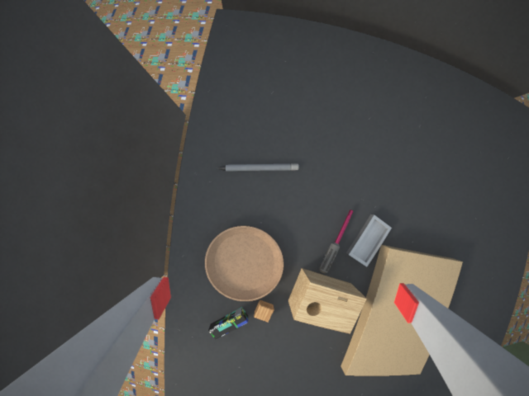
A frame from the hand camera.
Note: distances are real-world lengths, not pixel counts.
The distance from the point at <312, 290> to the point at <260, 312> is 9.5cm.
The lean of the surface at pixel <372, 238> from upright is 90 deg.
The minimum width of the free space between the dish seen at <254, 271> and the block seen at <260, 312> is 0.9cm.
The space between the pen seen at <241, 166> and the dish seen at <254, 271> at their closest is 8.0cm.
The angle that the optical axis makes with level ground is 88 deg.
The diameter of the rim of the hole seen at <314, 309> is 2.1cm.
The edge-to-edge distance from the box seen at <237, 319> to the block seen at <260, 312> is 1.2cm.
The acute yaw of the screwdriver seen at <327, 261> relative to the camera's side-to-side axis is 65 deg.
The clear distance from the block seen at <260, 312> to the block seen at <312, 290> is 2.4cm.
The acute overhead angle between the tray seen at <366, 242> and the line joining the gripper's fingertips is 59 deg.
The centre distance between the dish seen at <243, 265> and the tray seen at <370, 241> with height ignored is 19.4cm.
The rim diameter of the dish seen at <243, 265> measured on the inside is 10.9cm.
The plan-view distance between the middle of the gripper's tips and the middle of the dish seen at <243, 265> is 6.8cm.
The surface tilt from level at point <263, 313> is 1 deg.
